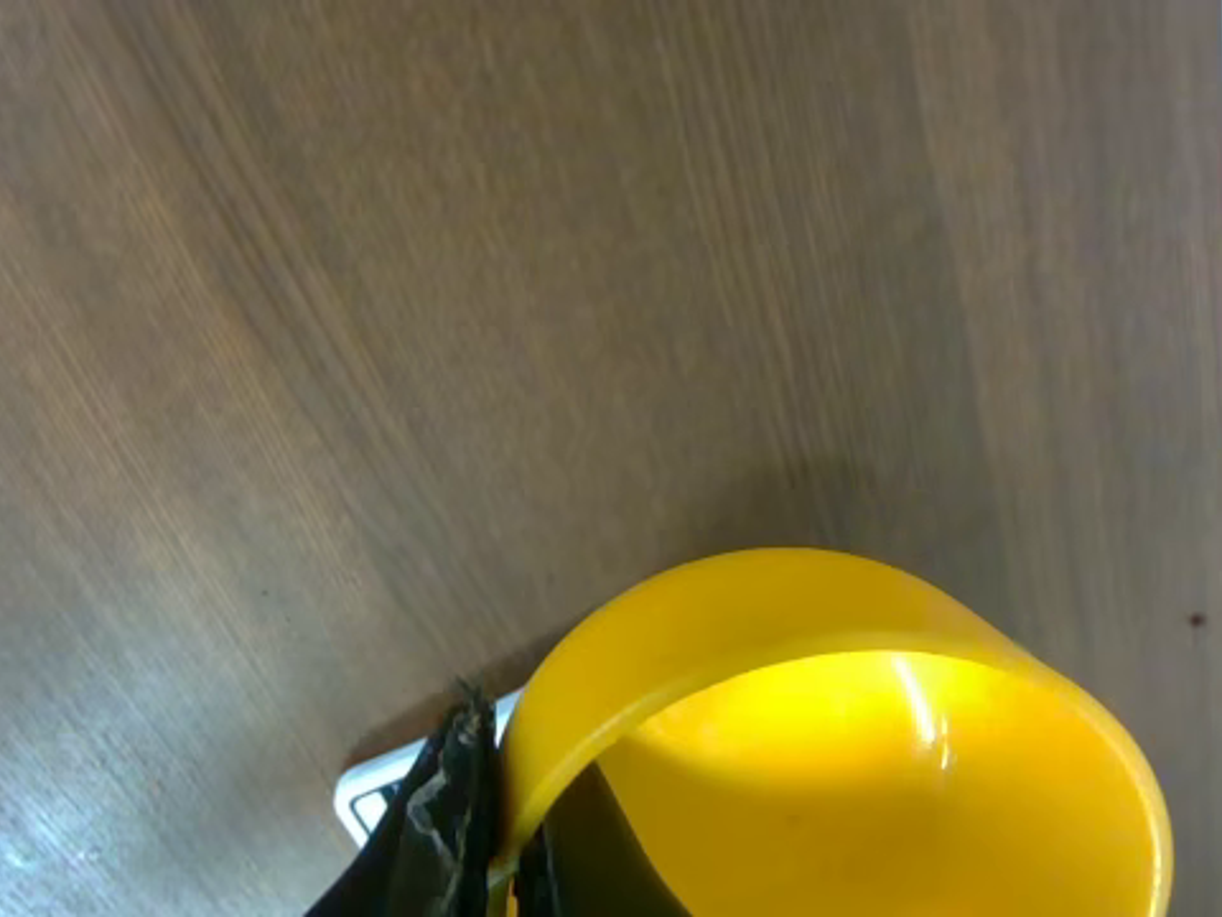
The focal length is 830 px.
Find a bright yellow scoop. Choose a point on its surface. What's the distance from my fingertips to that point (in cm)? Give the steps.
Where the fingertips would meet: pixel (518, 752), depth ≈ 9.5 cm
Bright yellow scoop: pixel (861, 765), depth ≈ 10.4 cm
Ahead = object depth − fingertip depth = 10.4 − 9.5 = 0.9 cm
Right of the fingertips ≈ 4.3 cm
Down from the fingertips ≈ 0.5 cm
Straight-line distance = √(ahead² + right² + down²) = √(0.9² + 4.3² + 0.5²) = 4.4 cm
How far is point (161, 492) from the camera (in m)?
0.301
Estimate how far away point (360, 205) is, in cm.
28.9
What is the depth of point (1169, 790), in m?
0.501
